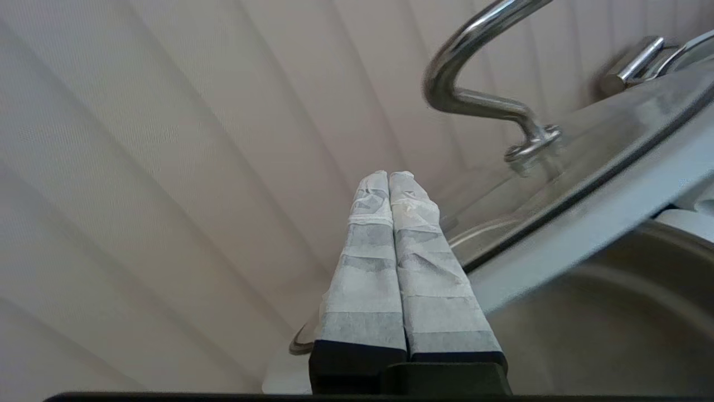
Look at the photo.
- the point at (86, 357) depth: 13 in.
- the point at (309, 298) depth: 17 in.
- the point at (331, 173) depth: 14 in.
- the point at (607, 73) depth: 19 in.
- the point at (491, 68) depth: 16 in.
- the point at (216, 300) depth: 14 in.
